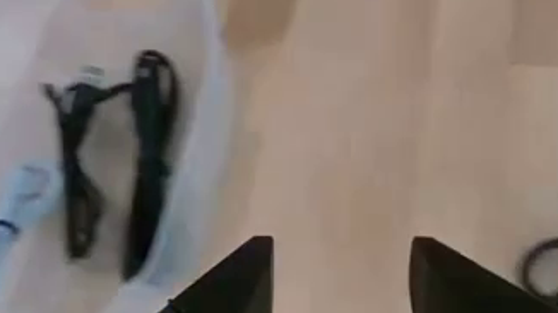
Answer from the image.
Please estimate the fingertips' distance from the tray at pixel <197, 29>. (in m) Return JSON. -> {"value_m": 0.318}
